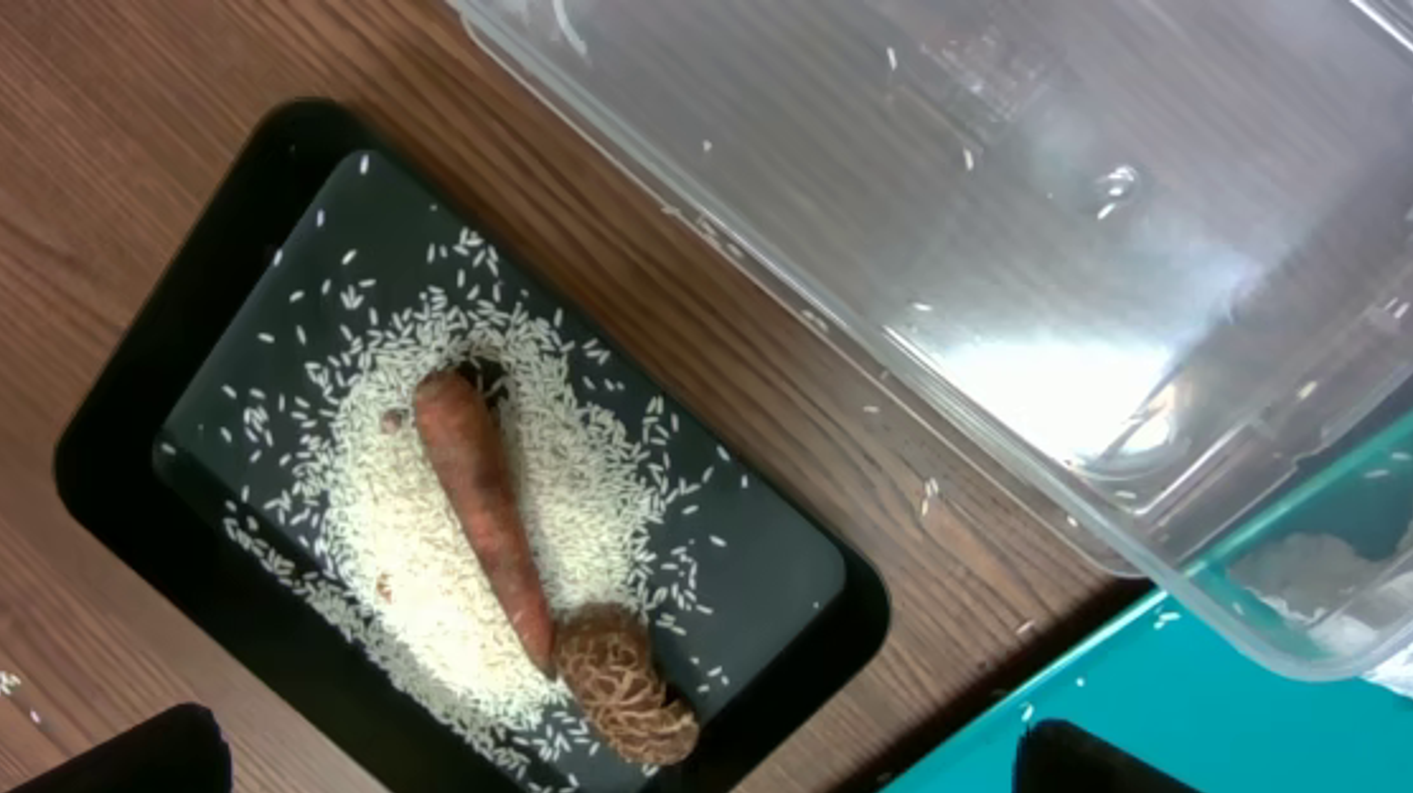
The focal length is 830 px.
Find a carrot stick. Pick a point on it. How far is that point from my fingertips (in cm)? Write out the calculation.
Where the fingertips would meet: pixel (614, 753), depth ≈ 9.5 cm
Carrot stick: pixel (463, 453), depth ≈ 29.8 cm
Ahead = object depth - fingertip depth = 29.8 - 9.5 = 20.3 cm
Right of the fingertips ≈ -5.6 cm
Down from the fingertips ≈ -3.6 cm
Distance = √(ahead² + right² + down²) = √(20.3² + (-5.6)² + (-3.6)²) = 21.4 cm
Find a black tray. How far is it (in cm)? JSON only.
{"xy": [153, 479], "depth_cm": 34.6}
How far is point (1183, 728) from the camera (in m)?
0.300
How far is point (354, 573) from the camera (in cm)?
33.8
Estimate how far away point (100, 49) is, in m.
0.312
